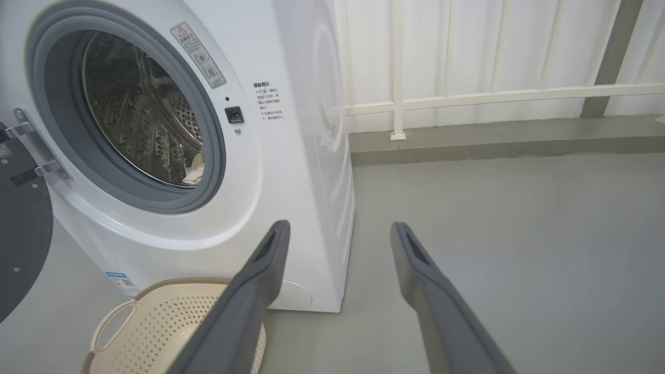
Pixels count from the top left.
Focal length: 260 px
Question: closest to cam between the spot at pixel (228,45) and the spot at pixel (366,349)?
Answer: the spot at pixel (228,45)

Question: what is distance of the spot at pixel (373,49) to the camera
[mm] No need to be exact.
Answer: 978 millimetres

Question: At what distance from the camera does the spot at pixel (459,65) appear? [mm] No need to be exact.
Answer: 1014 millimetres

Question: depth of the spot at pixel (263,65)
[mm] No need to be exact.
Answer: 293 millimetres

Question: distance camera the spot at pixel (578,256)
[mm] No need to be exact.
Answer: 589 millimetres

Question: Depth to the spot at pixel (307,326), please. [mm] No need to be exact.
Answer: 540 millimetres

Question: Please estimate how far the spot at pixel (307,326) lies from the spot at pixel (373,49). [mm] No need to be exact.
Answer: 961 millimetres

